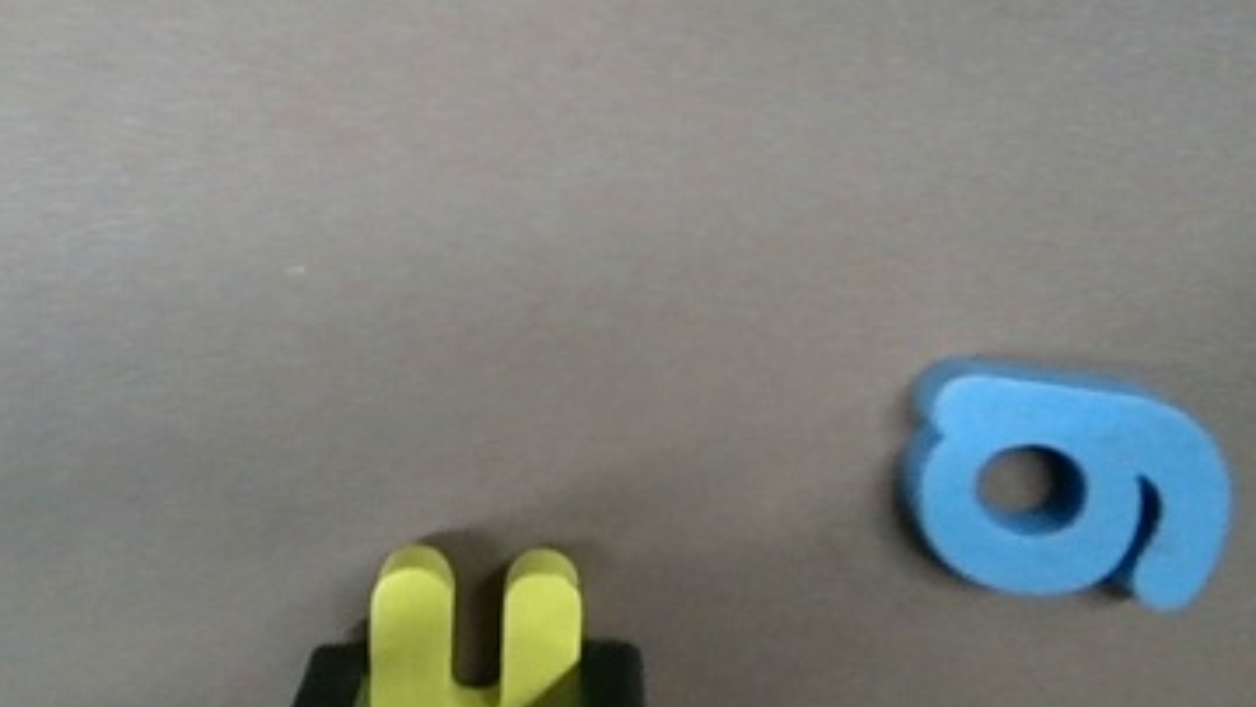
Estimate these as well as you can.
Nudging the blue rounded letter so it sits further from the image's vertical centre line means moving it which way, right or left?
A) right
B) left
A

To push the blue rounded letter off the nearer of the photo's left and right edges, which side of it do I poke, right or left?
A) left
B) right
A

